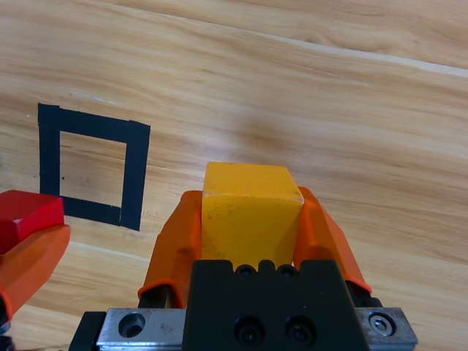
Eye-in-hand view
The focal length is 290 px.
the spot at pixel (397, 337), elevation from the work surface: 0.181 m
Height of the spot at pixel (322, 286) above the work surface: 0.176 m
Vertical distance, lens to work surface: 0.242 m
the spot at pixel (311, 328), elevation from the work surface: 0.187 m
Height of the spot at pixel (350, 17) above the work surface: 0.000 m
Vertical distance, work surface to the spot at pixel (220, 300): 0.183 m
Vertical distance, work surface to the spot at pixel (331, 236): 0.143 m
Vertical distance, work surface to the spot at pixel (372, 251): 0.000 m
